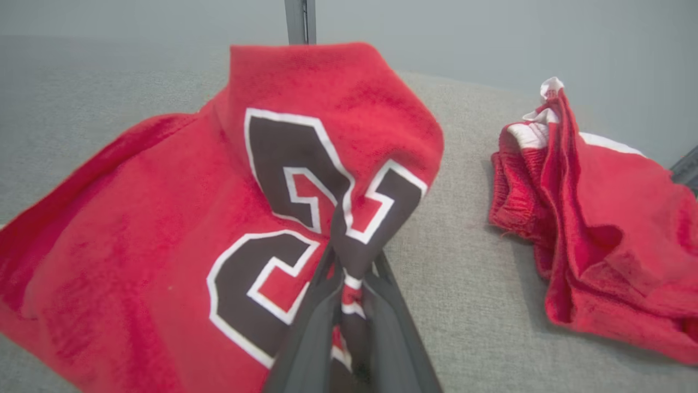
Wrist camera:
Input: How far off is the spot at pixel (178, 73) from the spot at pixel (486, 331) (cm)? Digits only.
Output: 35.0
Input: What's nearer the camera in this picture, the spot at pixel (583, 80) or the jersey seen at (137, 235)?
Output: jersey seen at (137, 235)
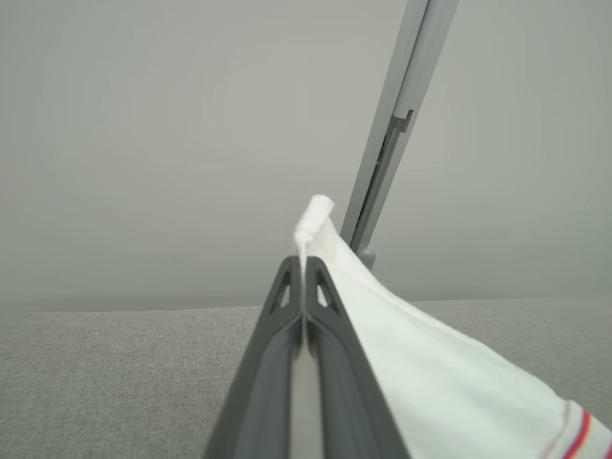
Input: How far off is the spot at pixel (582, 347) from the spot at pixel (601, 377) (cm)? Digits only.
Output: 4.5
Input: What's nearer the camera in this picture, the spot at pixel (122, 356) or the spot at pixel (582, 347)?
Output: spot at pixel (122, 356)
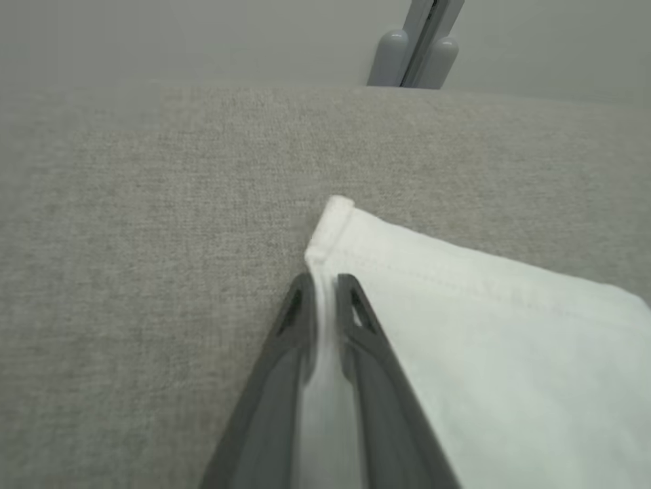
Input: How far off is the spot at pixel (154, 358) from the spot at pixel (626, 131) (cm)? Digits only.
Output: 26.1
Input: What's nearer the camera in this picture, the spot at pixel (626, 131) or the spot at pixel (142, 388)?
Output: spot at pixel (142, 388)
